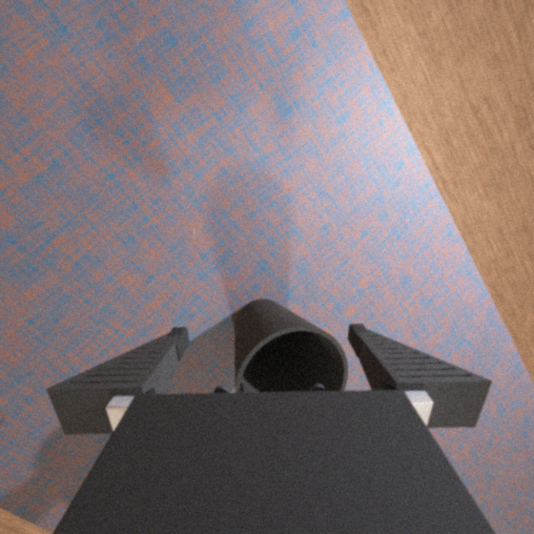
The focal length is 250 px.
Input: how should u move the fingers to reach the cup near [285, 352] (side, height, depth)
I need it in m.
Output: right: 0.017 metres, down: 0.070 metres, forward: 0.070 metres
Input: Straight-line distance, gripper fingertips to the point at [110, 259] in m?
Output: around 0.150 metres
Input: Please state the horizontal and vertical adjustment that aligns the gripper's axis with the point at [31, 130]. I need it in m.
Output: left: 0.168 metres, up: 0.117 metres
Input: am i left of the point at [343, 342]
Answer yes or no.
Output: yes
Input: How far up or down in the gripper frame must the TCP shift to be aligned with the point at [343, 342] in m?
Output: down: 0.089 metres
